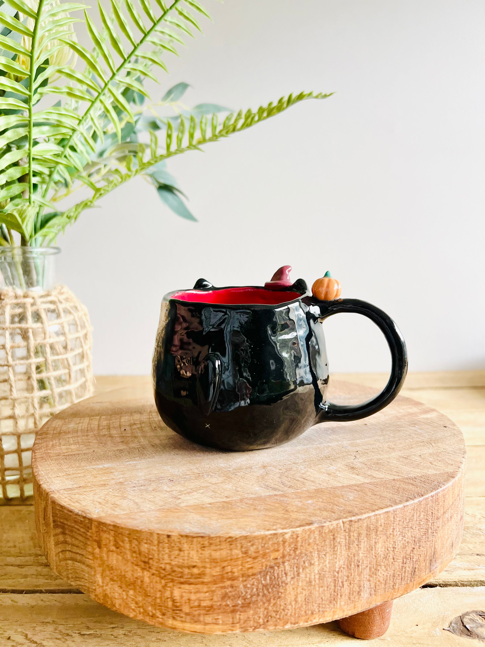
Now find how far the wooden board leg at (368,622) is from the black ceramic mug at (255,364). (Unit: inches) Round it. They're about 6 inches apart.
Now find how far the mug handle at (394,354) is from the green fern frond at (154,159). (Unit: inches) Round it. They're about 8 inches apart.
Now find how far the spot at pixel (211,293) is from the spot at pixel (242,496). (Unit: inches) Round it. They're about 5 inches apart.
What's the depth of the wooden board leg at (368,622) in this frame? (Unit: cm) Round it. Close to 35 centimeters.
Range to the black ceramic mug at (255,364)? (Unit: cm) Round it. Roughly 34 centimeters.
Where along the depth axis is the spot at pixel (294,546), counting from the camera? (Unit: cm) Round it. 29 centimeters from the camera.
